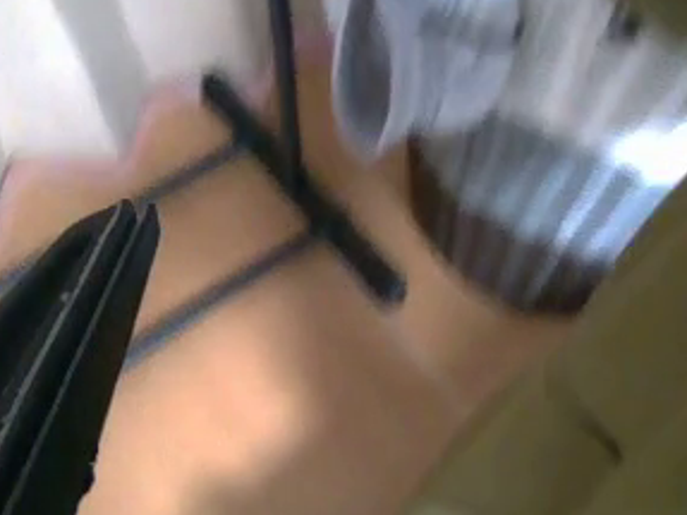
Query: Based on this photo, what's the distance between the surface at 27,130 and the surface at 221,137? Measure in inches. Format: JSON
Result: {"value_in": 9.1}
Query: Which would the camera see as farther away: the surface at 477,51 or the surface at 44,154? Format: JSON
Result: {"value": "surface at 44,154"}
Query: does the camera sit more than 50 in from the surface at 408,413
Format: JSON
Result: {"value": false}
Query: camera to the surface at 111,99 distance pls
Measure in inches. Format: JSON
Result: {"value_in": 36.6}
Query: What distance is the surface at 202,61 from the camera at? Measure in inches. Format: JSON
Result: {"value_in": 40.7}
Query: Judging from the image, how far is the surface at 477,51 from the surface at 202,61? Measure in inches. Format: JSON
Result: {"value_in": 21.5}
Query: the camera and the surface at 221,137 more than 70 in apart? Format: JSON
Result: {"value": false}
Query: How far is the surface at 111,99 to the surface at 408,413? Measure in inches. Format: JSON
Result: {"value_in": 19.7}
